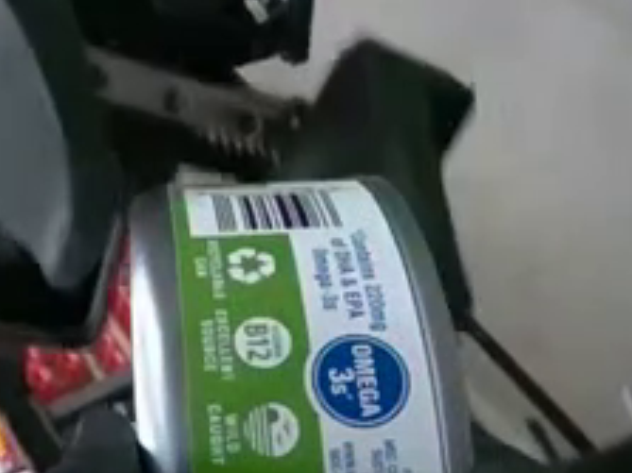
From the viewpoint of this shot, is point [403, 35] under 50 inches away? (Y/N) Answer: N
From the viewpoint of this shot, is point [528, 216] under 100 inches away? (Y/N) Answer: Y
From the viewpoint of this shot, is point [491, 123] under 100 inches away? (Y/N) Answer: Y
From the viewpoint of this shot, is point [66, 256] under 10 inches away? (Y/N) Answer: Y
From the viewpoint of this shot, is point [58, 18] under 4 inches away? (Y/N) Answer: N
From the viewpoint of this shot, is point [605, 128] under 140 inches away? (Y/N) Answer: Y
